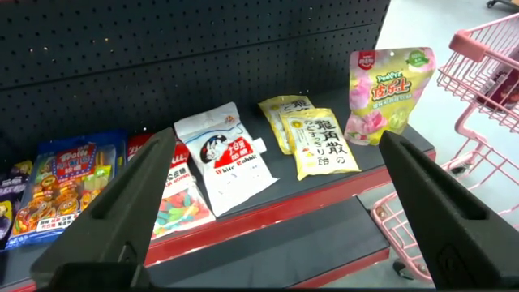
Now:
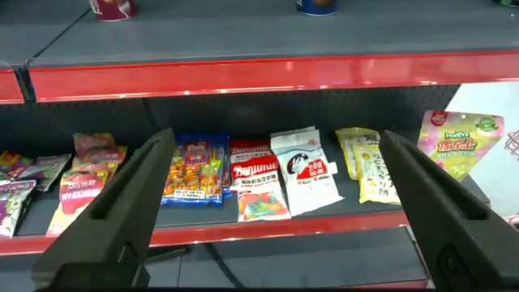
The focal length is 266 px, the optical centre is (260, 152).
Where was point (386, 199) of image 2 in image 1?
[328, 168]
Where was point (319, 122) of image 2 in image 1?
[237, 97]
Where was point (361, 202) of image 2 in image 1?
[300, 179]
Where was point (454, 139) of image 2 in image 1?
[387, 82]
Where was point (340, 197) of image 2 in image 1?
[275, 179]
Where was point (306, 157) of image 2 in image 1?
[223, 139]
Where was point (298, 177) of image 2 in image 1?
[216, 164]
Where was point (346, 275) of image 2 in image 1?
[306, 266]
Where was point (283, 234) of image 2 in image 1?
[210, 242]
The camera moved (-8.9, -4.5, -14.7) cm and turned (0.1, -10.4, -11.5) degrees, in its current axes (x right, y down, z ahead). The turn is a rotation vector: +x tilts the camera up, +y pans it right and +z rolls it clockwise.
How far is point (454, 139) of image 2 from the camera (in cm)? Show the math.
In image 1: (387, 82)
Lens distortion: small
With the camera's turn undone = (387, 82) rotated by (-0.1, 10.4, 11.5) degrees = (466, 109)
Shift in y = 109 − 139 = -30 px
Pixels from centre = 109 − 152 = -43 px
Depth = (focal length × move down − pixels from centre × move ahead) / shift = (266 × (-4.5) − (-43) × (-14.7)) / (-30) = (-1197 − 632.1) / (-30) = -1829.1 / (-30) = 61.0 cm
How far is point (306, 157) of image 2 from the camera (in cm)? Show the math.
In image 1: (223, 139)
Lens distortion: small
With the camera's turn undone = (223, 139) rotated by (-0.1, 10.4, 11.5) degrees = (274, 137)
Shift in x = 274 − 306 = -32 px
Pixels from centre = 274 − 260 = 14 px
Depth = (focal length × move right − pixels from centre × move ahead) / shift = (266 × (-8.9) − 14 × (-14.7)) / (-32) = (-2367.4 − (-205.8)) / (-32) = -2161.6 / (-32) = 67.5 cm
